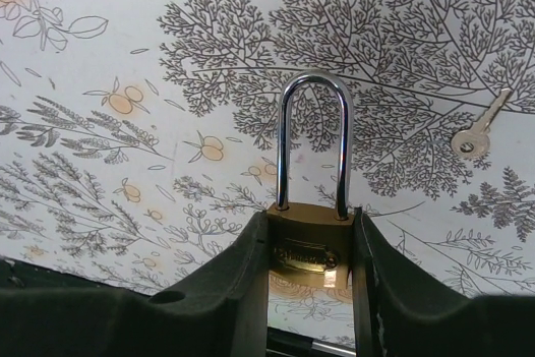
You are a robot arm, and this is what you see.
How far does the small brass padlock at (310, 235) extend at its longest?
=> Around 7.0 cm, longest side.
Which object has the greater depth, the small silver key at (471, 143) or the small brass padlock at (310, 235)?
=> The small silver key is more distant.
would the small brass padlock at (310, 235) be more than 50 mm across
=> No
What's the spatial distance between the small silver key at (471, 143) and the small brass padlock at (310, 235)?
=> About 7.9 cm, straight-line.
